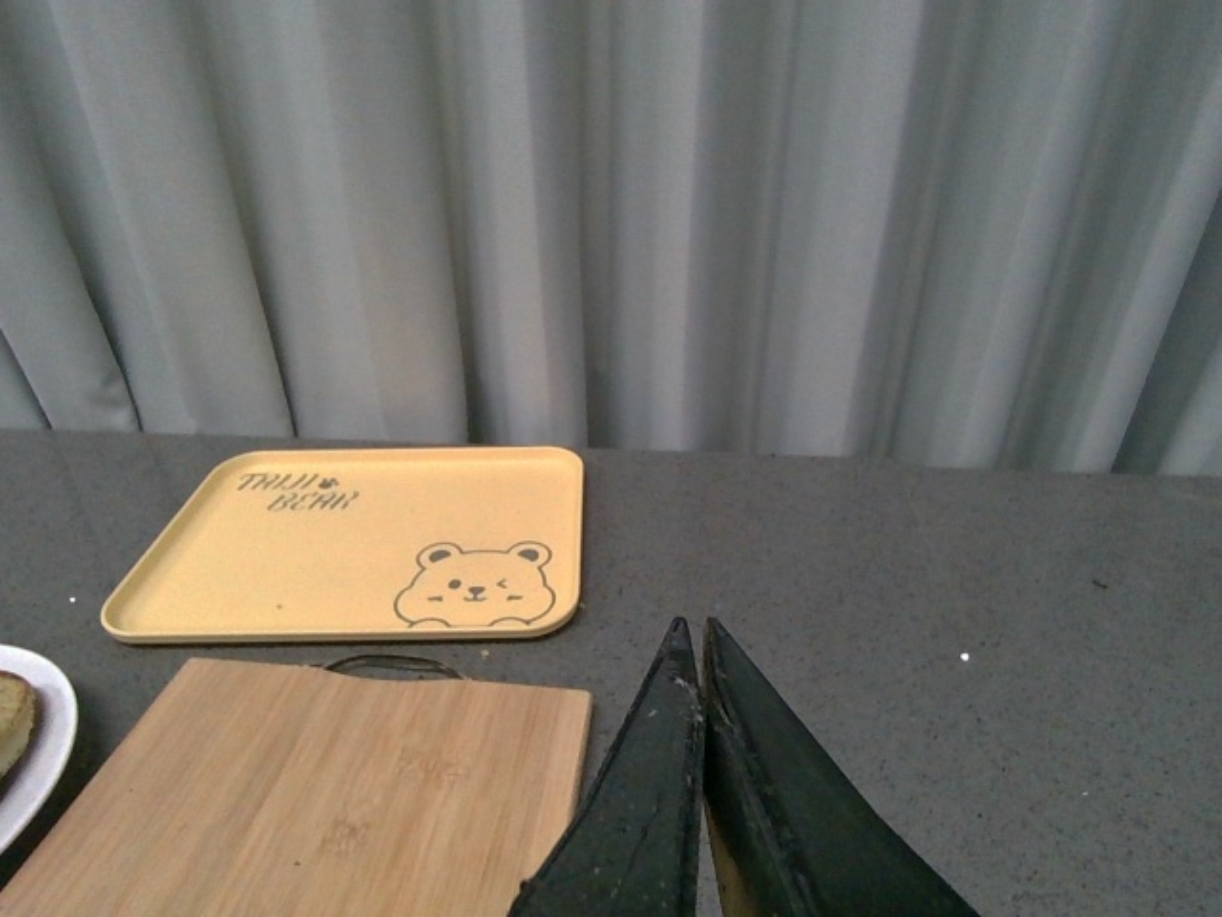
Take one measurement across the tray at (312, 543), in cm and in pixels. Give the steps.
Actual size ≈ 31.6 cm
Edges: (150, 547), (580, 541)
Apparent size = √((580 − 150)² + (547 − 541)²) = 430 px
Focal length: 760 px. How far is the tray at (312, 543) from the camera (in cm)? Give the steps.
Depth = focal length × actual size / apparent size = 760 × 31.6 / 430 = 55.9 cm
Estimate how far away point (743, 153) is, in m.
0.59
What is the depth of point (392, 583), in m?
0.53
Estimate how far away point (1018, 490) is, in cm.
63.9
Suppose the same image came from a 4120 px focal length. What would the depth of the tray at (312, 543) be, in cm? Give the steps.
Depth = focal length × actual size / apparent size = 4120 × 31.6 / 430 = 302.8 cm
